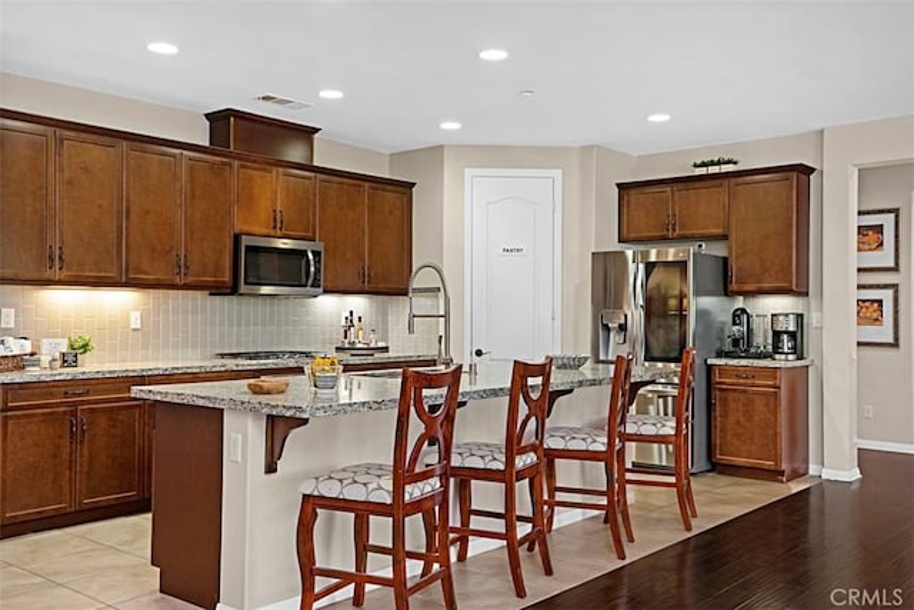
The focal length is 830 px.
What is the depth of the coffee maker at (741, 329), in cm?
678.3
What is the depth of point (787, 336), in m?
6.500
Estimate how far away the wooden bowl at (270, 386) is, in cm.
331.2
